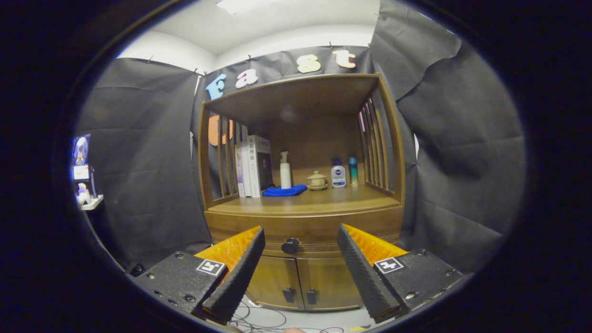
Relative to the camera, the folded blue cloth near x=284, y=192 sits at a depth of 0.561 m.
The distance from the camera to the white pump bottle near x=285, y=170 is 0.658 m.
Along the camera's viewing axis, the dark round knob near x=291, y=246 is 0.296 m out.
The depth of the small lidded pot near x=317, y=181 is 0.604 m.
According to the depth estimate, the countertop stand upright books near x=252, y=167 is 0.565 m from the camera.
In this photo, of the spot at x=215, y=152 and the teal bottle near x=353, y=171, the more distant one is the spot at x=215, y=152.
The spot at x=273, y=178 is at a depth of 0.716 m.
